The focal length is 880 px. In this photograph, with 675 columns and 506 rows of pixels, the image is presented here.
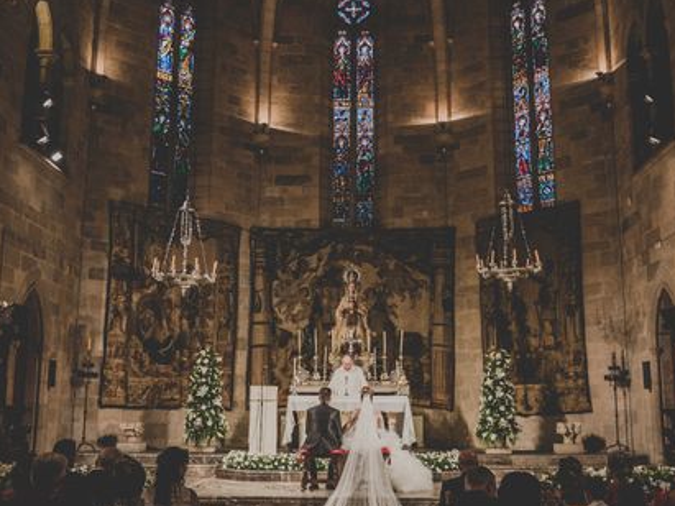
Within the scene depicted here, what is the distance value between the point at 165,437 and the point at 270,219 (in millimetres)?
5756

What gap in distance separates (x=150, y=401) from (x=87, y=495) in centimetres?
1408

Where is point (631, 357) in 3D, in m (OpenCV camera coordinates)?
(5.73, 2.03, 17.08)

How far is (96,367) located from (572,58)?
12188mm

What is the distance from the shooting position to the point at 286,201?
2152 cm

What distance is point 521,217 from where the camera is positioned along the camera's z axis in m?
19.5

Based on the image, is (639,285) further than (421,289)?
No

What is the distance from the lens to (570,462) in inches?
262

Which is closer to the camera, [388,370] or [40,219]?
[40,219]

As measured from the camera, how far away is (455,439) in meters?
19.9

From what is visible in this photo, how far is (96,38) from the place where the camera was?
1896 centimetres

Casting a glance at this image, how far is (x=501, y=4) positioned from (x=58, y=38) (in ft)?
34.4

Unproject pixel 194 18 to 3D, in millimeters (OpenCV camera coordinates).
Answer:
(-3532, -5789, 21644)

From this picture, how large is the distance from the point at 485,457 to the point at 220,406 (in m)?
5.29

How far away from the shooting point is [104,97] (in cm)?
1912

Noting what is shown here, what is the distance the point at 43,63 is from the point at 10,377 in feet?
19.4

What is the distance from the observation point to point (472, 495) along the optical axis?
690 cm

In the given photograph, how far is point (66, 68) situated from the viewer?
17757 millimetres

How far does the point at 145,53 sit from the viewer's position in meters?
20.2

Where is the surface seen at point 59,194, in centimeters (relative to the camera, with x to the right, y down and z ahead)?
(-541, -114, 1722)

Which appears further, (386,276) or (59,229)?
(386,276)
